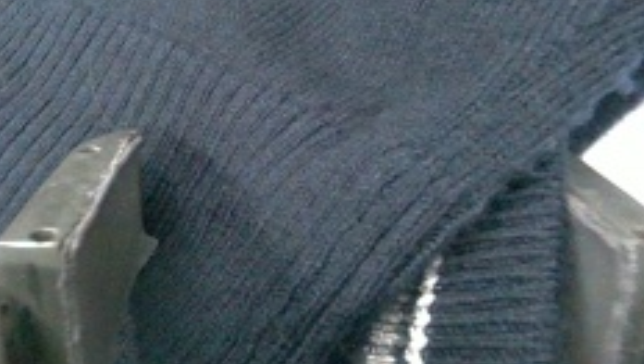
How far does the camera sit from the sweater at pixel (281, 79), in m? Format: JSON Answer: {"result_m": 0.093}
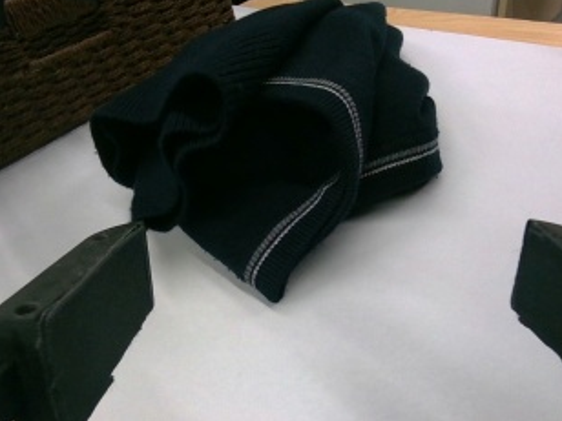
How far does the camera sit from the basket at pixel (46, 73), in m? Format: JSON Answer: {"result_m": 0.375}
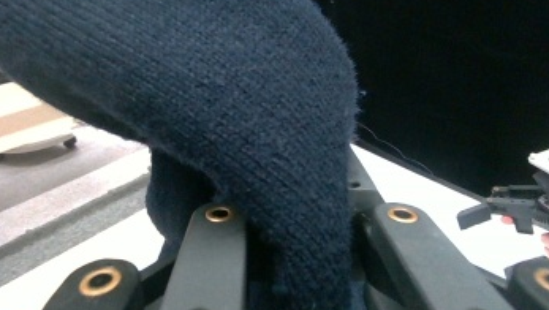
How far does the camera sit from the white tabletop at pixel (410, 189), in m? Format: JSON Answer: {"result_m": 0.631}
